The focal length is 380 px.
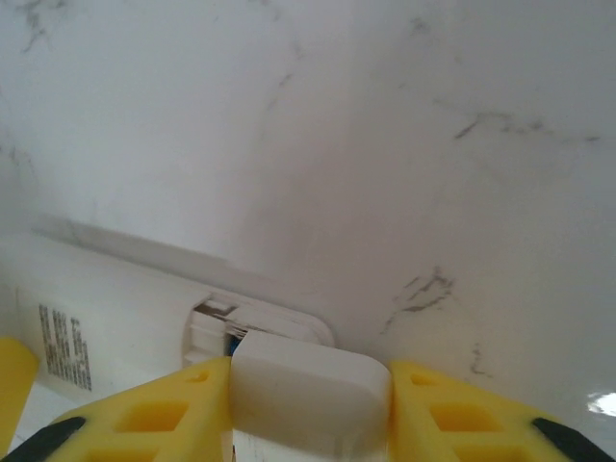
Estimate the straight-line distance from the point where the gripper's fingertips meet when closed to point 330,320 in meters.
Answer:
0.02

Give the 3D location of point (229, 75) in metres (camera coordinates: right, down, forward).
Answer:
(-0.019, -0.039, 0.094)

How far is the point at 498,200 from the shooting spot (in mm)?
76

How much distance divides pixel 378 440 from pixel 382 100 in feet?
0.24

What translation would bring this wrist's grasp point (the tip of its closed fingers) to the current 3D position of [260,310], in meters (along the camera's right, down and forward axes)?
(-0.013, -0.016, 0.008)

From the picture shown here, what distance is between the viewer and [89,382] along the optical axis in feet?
0.39

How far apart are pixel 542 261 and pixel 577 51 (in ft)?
0.13

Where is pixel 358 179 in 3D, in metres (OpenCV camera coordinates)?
(0.012, -0.013, 0.087)

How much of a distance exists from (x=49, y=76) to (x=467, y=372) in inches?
5.81

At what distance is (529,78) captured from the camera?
0.07m

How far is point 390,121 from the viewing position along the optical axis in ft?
0.27

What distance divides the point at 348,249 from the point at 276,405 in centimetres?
3.9

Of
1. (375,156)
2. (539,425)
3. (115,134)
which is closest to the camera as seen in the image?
(539,425)

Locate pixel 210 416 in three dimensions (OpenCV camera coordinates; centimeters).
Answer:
(-1.7, 3.2, 6.6)

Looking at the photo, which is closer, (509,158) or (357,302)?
(509,158)

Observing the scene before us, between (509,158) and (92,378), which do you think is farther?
(92,378)

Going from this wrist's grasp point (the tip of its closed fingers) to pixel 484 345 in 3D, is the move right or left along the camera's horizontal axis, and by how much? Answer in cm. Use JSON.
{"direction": "right", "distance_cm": 3.9}

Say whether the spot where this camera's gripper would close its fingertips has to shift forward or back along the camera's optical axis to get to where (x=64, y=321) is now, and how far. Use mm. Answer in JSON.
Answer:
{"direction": "forward", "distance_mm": 22}

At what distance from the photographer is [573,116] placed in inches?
2.68

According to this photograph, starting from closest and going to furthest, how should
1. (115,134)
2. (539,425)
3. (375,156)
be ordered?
(539,425), (375,156), (115,134)

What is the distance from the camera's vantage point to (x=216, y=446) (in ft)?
0.23

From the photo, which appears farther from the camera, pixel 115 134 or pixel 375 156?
pixel 115 134

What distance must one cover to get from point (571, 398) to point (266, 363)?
65 mm

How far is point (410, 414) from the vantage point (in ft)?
0.21

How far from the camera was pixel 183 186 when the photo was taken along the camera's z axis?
0.11 metres

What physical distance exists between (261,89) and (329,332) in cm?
6.3

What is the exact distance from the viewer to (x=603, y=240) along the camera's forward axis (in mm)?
71
